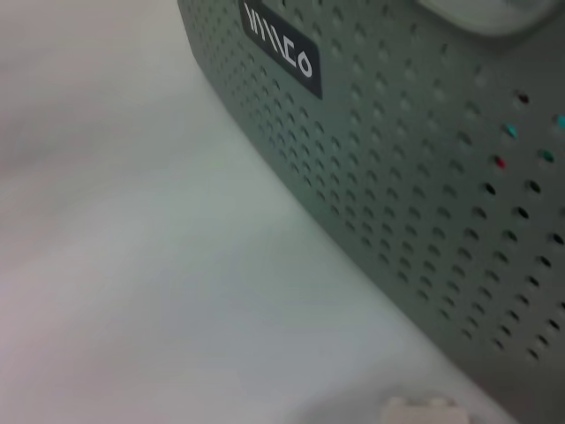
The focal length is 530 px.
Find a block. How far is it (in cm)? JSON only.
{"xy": [425, 408], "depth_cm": 20.1}
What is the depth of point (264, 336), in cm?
23.5
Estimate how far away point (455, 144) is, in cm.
13.5
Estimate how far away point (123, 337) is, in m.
0.240
